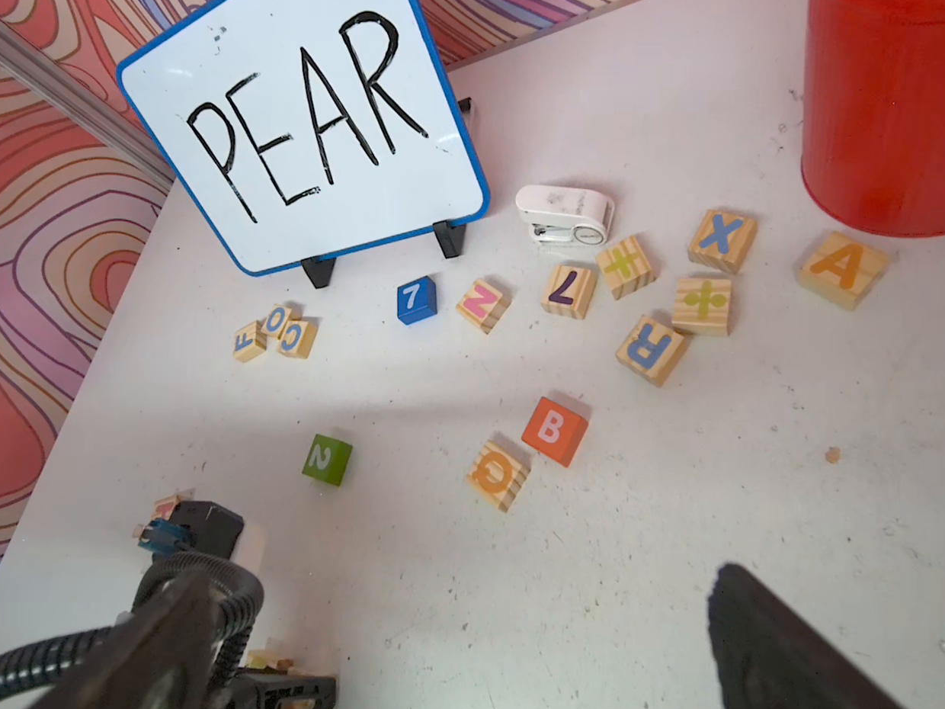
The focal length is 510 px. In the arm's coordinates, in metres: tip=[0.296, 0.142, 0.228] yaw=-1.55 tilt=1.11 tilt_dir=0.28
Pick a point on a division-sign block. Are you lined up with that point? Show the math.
Division-sign block: at (484, 305)
Spot straight below the gripper: (667, 643)
Gap right in the image ≈ -0.093 m
Gap up in the image ≈ 0.205 m
Image right, in the arm's axes = (cos(yaw), sin(yaw)) = (cos(-1.55), sin(-1.55)) = (0.021, -1.000)
Image up, in the arm's axes = (-sin(yaw), cos(yaw)) = (1.000, 0.021)
Move = gap right × image right + gap up × image up = -0.093 × (0.021, -1.000) + 0.205 × (1.000, 0.021) = (0.203, 0.097) m
Goal = tip + move = (0.296, 0.142) + (0.203, 0.097) = (0.499, 0.239) m
Length of the move = √(0.203² + 0.097²) = 0.225 m
Lined up (within 0.02 m)? 0.225 ≥ 0.02, so no
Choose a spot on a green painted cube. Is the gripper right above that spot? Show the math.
Green painted cube: at (326, 463)
Spot straight below the gripper: (667, 643)
Gap right in the image ≈ -0.230 m
Gap up in the image ≈ 0.110 m
Image right, in the arm's axes = (cos(yaw), sin(yaw)) = (cos(-1.55), sin(-1.55)) = (0.021, -1.000)
Image up, in the arm's axes = (-sin(yaw), cos(yaw)) = (1.000, 0.021)
Move = gap right × image right + gap up × image up = -0.230 × (0.021, -1.000) + 0.110 × (1.000, 0.021) = (0.105, 0.232) m
Goal = tip + move = (0.296, 0.142) + (0.105, 0.232) = (0.401, 0.374) m
Length of the move = √(0.105² + 0.232²) = 0.255 m
Lined up (within 0.02 m)? 0.255 ≥ 0.02, so no
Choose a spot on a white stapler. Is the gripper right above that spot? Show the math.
White stapler: at (570, 216)
Spot straight below the gripper: (667, 643)
Gap right in the image ≈ -0.013 m
Gap up in the image ≈ 0.239 m
Image right, in the arm's axes = (cos(yaw), sin(yaw)) = (cos(-1.55), sin(-1.55)) = (0.021, -1.000)
Image up, in the arm's axes = (-sin(yaw), cos(yaw)) = (1.000, 0.021)
Move = gap right × image right + gap up × image up = -0.013 × (0.021, -1.000) + 0.239 × (1.000, 0.021) = (0.239, 0.018) m
Goal = tip + move = (0.296, 0.142) + (0.239, 0.018) = (0.535, 0.160) m
Length of the move = √(0.239² + 0.018²) = 0.240 m
Lined up (within 0.02 m)? 0.240 ≥ 0.02, so no
